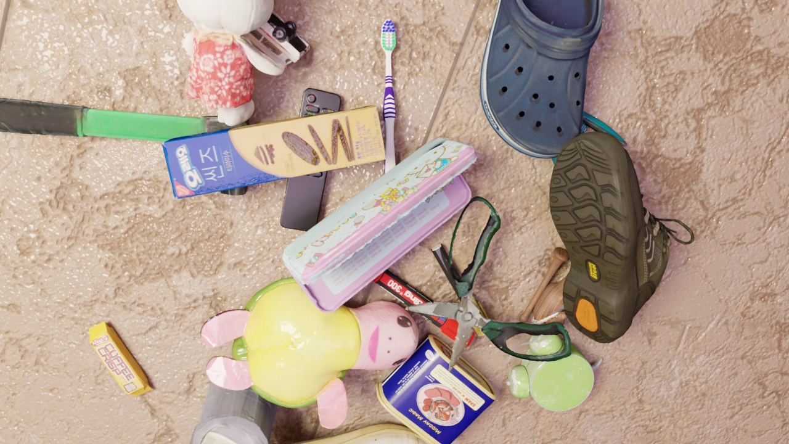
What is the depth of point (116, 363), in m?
0.636
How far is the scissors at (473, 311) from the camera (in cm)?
63.0
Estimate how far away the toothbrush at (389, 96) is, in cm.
60.1
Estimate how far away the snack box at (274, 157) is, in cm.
55.6
